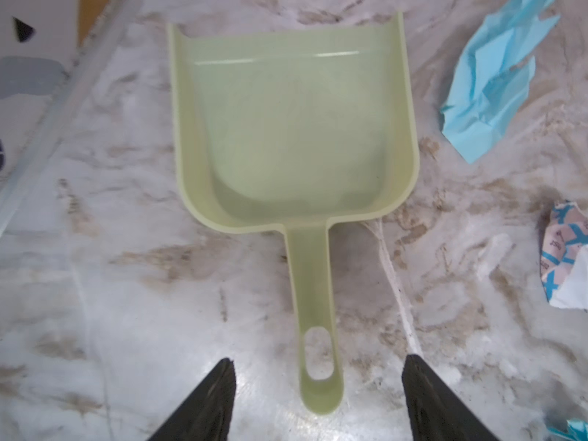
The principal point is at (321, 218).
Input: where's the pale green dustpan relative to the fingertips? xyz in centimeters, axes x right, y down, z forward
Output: (-1.3, -10.5, 5.2)
